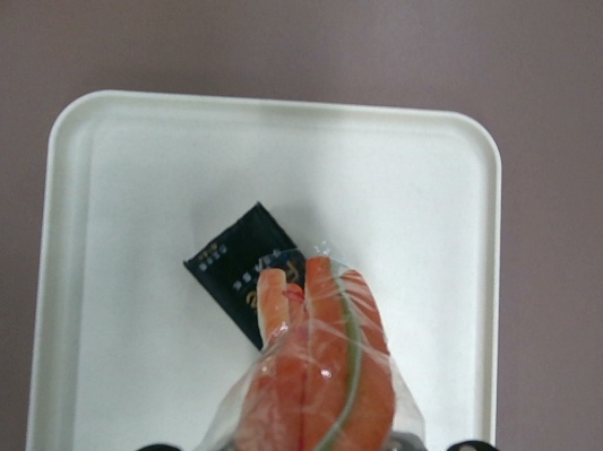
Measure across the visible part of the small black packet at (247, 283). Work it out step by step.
Actual size ≈ 5.2 cm
Opposite edges: (221, 306), (293, 243)
Size in pixels = sqrt((293 - 221)^2 + (306 - 243)^2) = 96 px
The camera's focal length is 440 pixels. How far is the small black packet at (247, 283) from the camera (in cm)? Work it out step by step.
Distance from the camera = focal length * actual size / size in pixels = 440 * 5.2 / 96 = 23.8 cm
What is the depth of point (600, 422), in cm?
28.4
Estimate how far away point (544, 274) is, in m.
0.285
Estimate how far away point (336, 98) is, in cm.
27.8
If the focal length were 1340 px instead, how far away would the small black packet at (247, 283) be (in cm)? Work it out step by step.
Distance from the camera = focal length * actual size / size in pixels = 1340 * 5.2 / 96 = 72.6 cm
